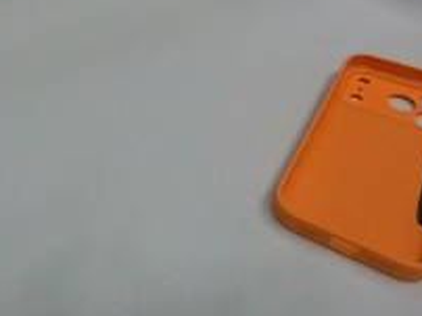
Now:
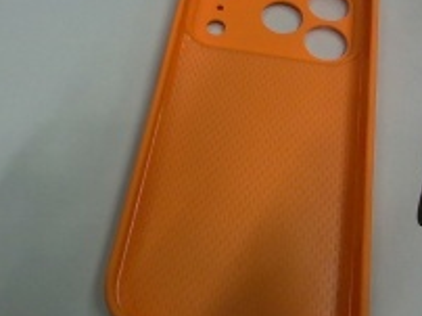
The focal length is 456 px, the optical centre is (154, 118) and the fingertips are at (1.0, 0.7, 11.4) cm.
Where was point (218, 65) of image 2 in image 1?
[356, 117]
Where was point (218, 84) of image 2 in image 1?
[354, 125]
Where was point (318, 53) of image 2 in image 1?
out of view
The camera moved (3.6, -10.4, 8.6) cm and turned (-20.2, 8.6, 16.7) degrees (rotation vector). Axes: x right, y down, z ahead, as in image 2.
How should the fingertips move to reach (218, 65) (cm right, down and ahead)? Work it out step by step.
In image 1: (356, 117)
Lens distortion: small
Without the rotation = (356, 117) rotated by (20.2, -8.6, -16.7) degrees = (260, -96)
Parallax in y = -96 − 65 = -161 px
Pixels from centre = -96 − 118 = -214 px
Depth = (focal length × move down − pixels from centre × move ahead) / parallax = (456 × (-10.4) − (-214) × 8.6) / (-161) = (-4742.4 − (-1840.4)) / (-161) = -2902 / (-161) = 18.0 cm
Right of the camera = (x − centre x) × depth / focal length = (218 − 154) × 18.0 / 456 = 2.5 cm
Down from the camera = (y − centre y) × depth / focal length = (65 − 118) × 18.0 / 456 = -2.1 cm
From the fingertips = (right, down, depth) − fingertips = (2.5, -2.1, 18.0) − (1.0, 0.7, 11.4) = (1.5, -2.8, 6.6) cm
Is that point where the fingertips would close? no
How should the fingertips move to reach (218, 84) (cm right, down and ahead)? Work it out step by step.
In image 1: (354, 125)
Lens distortion: small
Without the rotation = (354, 125) rotated by (20.2, -8.6, -16.7) degrees = (259, -87)
Parallax in y = -87 − 84 = -171 px
Pixels from centre = -87 − 118 = -205 px
Depth = (focal length × move down − pixels from centre × move ahead) / parallax = (456 × (-10.4) − (-205) × 8.6) / (-171) = (-4742.4 − (-1763)) / (-171) = -2979.4 / (-171) = 17.4 cm
Right of the camera = (x − centre x) × depth / focal length = (218 − 154) × 17.4 / 456 = 2.4 cm
Down from the camera = (y − centre y) × depth / focal length = (84 − 118) × 17.4 / 456 = -1.3 cm
From the fingertips = (right, down, depth) − fingertips = (2.4, -1.3, 17.4) − (1.0, 0.7, 11.4) = (1.4, -2.0, 6.0) cm
Is that point where the fingertips would close? no
